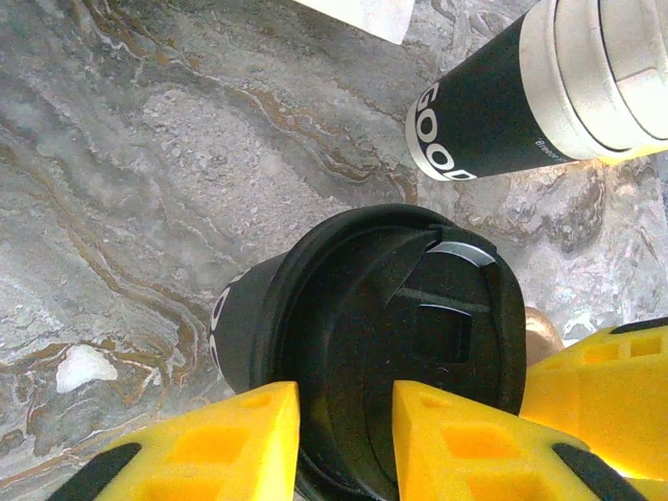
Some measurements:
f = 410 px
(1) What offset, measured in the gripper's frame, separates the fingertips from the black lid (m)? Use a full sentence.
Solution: Relative to the jaws and in their own frame, the black lid is 0.011 m right, 0.021 m up and 0.014 m forward.
